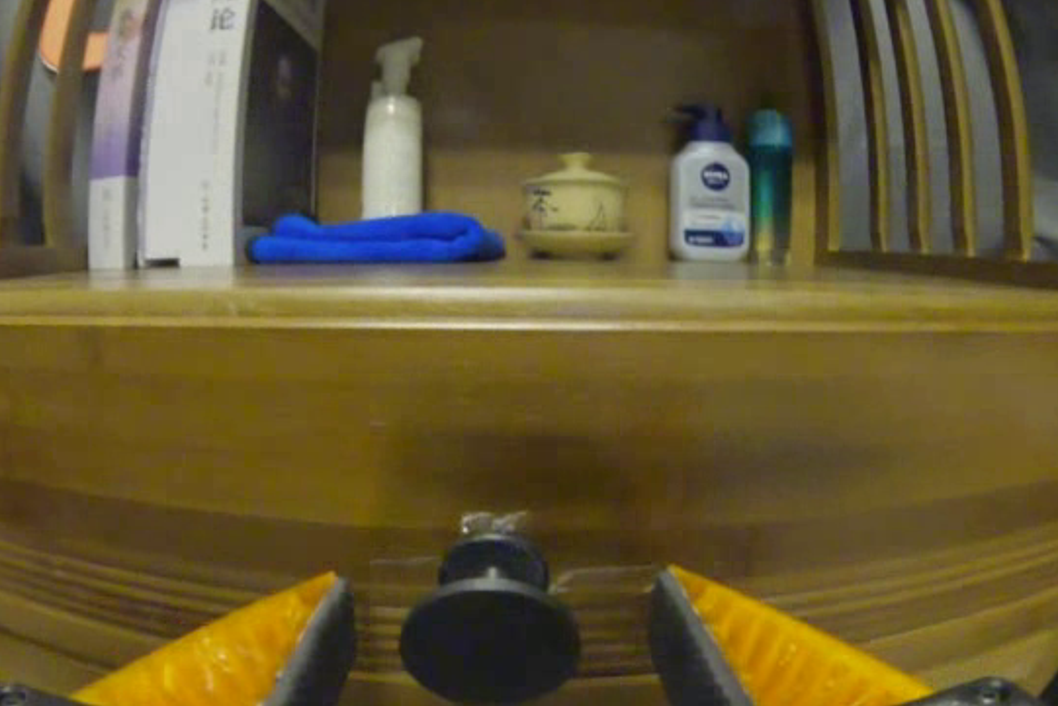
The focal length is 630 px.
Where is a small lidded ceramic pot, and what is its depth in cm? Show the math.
Pixel: (575, 202)
Endpoints: (525, 206), (624, 206)
Apparent span = 624 - 525 = 99 px
Real span ~ 6.7 cm
Depth = focal length * real span / apparent span = 630 * 6.7 / 99 = 42.6 cm
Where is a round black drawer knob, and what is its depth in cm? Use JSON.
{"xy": [487, 624], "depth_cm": 11.1}
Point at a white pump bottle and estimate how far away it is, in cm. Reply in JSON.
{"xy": [392, 133], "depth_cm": 42.8}
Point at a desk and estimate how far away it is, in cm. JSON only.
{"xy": [904, 298], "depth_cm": 14.1}
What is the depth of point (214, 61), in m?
0.304
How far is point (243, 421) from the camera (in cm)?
14.4
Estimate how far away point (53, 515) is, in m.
0.149
